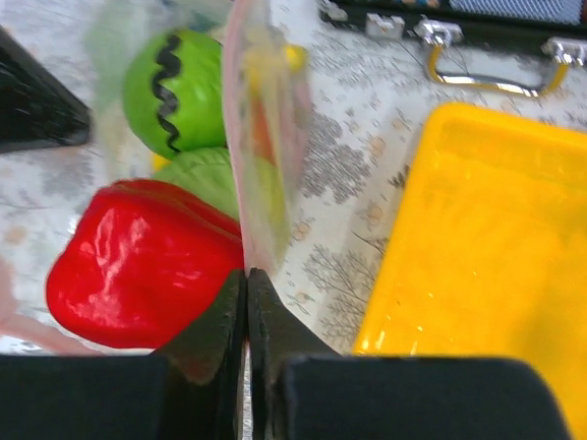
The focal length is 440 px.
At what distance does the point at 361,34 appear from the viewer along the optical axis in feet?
1.328

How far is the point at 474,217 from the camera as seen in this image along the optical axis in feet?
1.197

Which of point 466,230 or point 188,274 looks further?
point 466,230

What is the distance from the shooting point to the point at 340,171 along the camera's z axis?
1.255 ft

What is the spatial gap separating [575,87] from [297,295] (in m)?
0.283

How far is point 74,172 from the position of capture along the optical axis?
403 mm

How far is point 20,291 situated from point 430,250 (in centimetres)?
36.5

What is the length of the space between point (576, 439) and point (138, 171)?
15.93 inches

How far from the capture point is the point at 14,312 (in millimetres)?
381

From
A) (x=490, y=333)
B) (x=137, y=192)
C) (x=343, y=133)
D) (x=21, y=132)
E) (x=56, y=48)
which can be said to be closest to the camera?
(x=21, y=132)

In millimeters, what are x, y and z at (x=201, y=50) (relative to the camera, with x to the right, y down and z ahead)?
(-53, -98, 251)

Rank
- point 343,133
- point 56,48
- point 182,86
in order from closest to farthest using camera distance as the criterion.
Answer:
1. point 182,86
2. point 343,133
3. point 56,48

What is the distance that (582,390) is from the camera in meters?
0.335

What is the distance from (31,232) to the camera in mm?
394

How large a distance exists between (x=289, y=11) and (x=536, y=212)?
0.907ft

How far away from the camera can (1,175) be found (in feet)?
1.340

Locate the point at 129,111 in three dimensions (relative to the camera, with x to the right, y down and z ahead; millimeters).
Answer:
(-102, -68, 265)

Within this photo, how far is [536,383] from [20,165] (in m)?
0.477

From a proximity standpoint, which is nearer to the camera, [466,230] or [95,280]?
[95,280]

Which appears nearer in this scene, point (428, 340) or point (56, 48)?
point (428, 340)

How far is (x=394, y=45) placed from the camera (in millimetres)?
400

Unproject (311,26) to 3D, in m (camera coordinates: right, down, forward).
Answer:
(0.016, -0.178, 0.410)

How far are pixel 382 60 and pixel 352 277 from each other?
194mm
